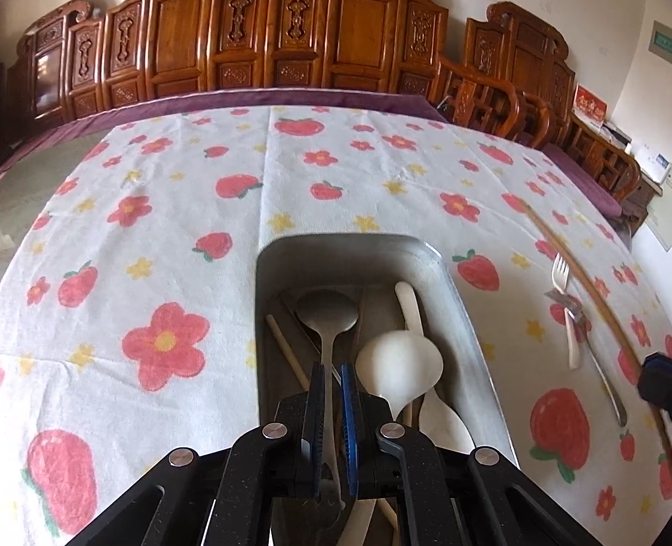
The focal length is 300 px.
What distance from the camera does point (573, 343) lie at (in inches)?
8.88

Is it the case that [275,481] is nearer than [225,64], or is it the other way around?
[275,481]

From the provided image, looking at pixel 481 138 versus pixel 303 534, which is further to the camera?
pixel 481 138

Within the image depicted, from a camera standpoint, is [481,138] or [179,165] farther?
[481,138]

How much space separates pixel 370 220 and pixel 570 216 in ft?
1.306

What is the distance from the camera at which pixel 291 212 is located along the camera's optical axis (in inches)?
11.60

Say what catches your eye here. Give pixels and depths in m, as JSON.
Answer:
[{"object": "strawberry-print tablecloth", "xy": [147, 267], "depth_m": 0.229}, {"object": "metal spoon", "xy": [327, 311], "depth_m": 0.214}, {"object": "metal tray", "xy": [463, 316], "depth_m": 0.170}]

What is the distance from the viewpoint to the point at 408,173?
0.382m

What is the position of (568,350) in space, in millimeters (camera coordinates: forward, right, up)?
(225, 228, -70)

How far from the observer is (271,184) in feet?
1.064

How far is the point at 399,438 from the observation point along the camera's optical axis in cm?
7.2

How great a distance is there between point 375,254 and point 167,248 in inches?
7.23

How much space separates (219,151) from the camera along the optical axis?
0.372 meters

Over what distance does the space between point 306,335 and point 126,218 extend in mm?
238

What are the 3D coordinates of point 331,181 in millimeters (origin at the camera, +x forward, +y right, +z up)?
(341, -5, 106)

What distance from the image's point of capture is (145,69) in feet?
2.703

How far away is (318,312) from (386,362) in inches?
2.61

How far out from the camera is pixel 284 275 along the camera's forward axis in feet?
0.694
